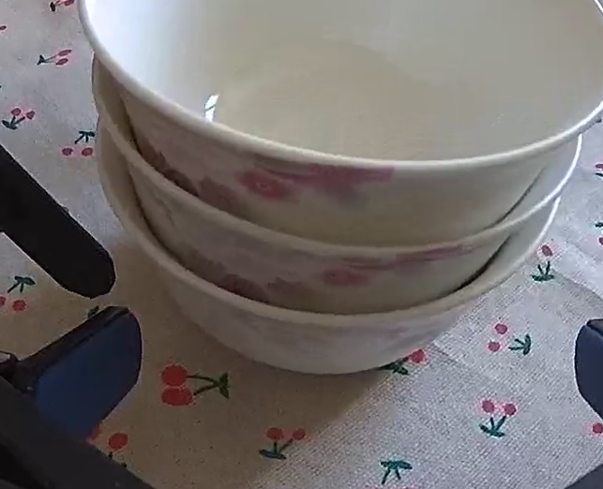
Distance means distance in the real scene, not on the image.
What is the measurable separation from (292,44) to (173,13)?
35 mm

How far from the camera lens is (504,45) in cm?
15.4

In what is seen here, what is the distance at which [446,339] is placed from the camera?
189 mm

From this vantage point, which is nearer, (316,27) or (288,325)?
(288,325)

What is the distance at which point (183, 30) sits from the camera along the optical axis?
15.2 cm

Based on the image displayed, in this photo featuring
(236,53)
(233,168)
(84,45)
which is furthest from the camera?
(84,45)

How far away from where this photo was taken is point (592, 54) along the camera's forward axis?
0.131m

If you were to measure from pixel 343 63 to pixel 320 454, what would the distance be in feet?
0.323

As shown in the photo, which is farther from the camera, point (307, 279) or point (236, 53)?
point (236, 53)

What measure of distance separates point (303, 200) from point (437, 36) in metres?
0.081

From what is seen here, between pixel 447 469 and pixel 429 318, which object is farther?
pixel 447 469

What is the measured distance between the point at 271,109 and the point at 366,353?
63mm

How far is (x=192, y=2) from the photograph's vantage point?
6.06 inches

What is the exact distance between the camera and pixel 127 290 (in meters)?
0.194

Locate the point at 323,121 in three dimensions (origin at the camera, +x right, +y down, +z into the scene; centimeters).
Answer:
(0.5, -3.0, 16.8)

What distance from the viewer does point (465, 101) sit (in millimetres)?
161

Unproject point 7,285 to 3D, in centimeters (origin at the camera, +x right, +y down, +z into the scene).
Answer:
(-8.5, 1.3, 19.1)

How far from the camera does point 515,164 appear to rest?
0.106 metres

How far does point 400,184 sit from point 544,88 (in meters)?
0.060

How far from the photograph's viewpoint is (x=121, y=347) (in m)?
0.126

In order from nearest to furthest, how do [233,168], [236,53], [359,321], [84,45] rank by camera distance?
1. [233,168]
2. [359,321]
3. [236,53]
4. [84,45]

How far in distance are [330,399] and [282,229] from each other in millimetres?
74

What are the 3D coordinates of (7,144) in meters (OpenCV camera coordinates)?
(-0.103, -0.032, 0.228)
